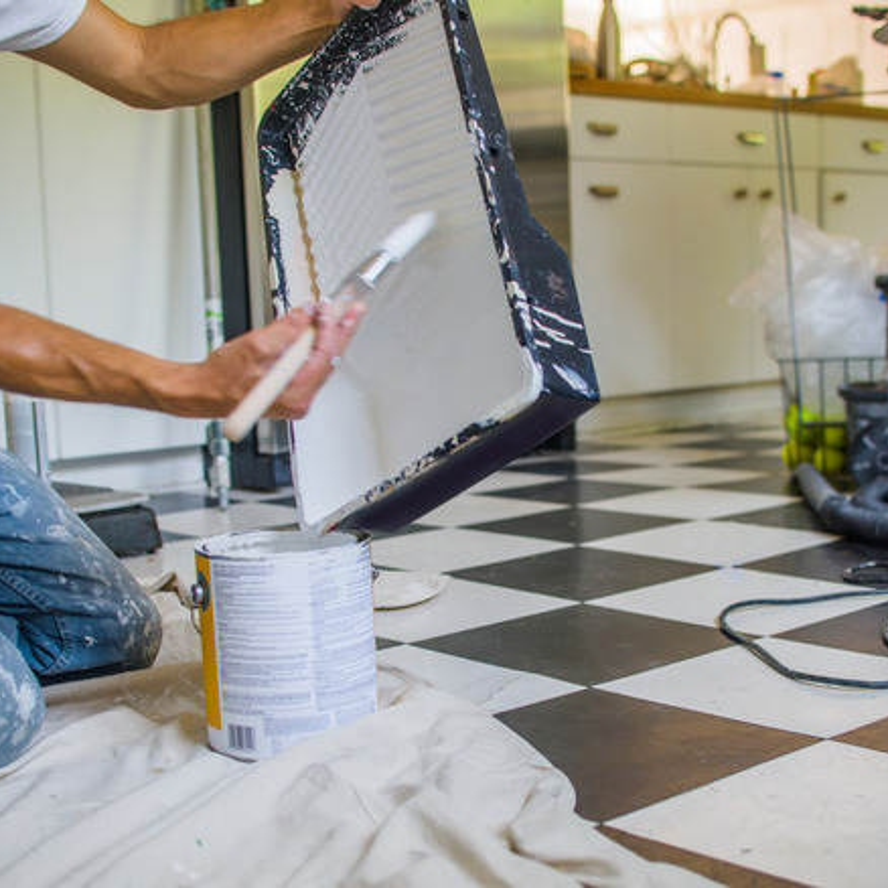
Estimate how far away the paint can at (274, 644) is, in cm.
94.4
